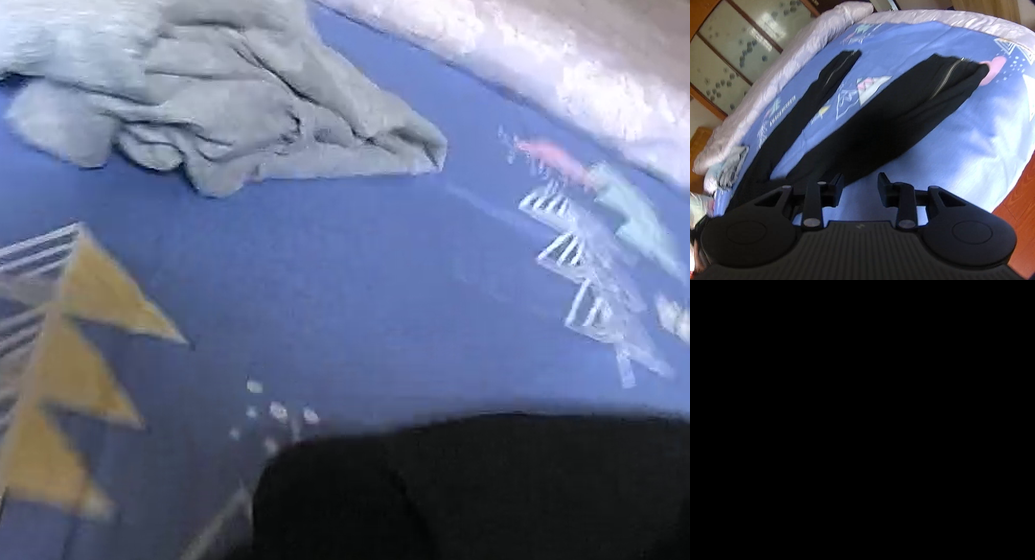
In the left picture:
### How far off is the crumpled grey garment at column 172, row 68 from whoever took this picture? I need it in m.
0.313 m

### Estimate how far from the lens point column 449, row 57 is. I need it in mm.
727 mm

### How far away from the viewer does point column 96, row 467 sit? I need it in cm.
22.6 cm

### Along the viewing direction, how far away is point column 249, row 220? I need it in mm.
372 mm

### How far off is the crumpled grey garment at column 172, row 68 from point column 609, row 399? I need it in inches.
10.7 in

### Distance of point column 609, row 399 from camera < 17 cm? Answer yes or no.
No

